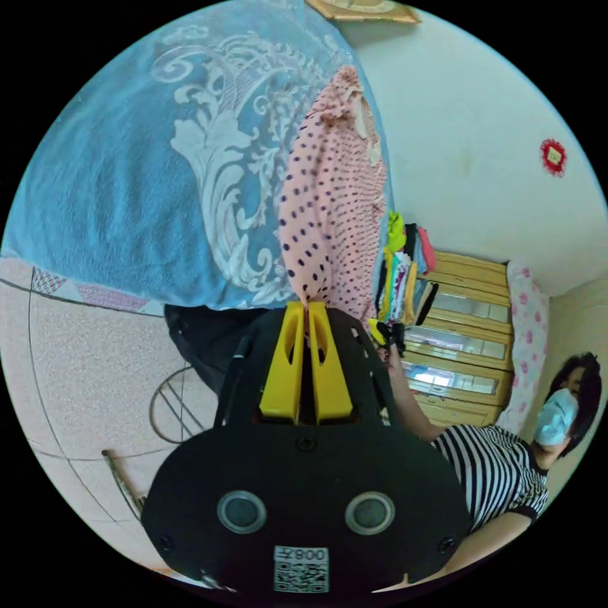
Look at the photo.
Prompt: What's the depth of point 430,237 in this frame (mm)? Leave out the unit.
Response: 1394

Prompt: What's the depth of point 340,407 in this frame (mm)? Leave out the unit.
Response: 62

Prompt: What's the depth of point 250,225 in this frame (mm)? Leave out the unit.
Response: 131

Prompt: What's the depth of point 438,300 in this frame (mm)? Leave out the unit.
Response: 1466

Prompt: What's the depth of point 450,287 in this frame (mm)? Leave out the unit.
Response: 1385

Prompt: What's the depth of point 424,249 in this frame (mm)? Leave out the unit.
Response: 1129

